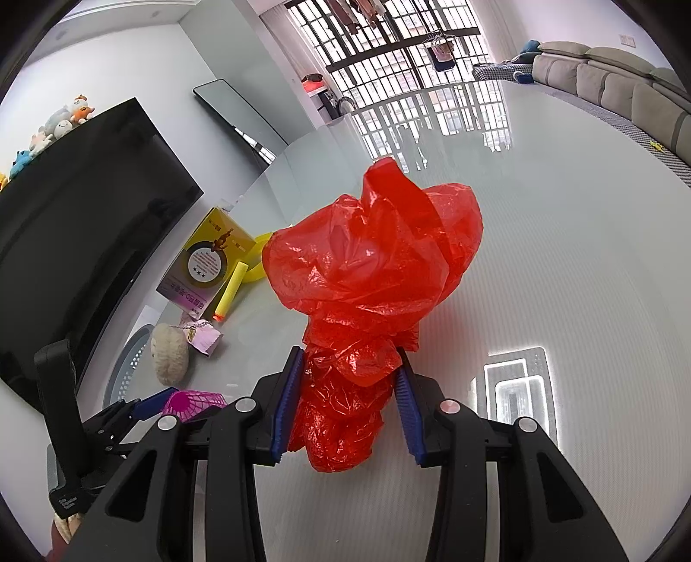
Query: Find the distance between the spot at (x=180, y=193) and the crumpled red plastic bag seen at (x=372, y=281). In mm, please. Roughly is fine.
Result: 1529 millimetres
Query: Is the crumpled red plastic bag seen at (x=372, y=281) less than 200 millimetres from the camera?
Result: Yes
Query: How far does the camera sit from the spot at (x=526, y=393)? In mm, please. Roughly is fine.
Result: 106 millimetres
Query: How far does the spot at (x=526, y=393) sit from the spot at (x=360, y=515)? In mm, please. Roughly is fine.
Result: 106 millimetres
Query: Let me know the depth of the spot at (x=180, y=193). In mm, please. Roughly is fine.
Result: 1172 millimetres
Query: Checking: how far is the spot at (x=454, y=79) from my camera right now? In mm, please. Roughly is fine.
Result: 2391 millimetres
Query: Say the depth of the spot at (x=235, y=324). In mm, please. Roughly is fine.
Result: 257 millimetres
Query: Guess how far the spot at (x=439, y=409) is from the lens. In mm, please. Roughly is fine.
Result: 73 millimetres
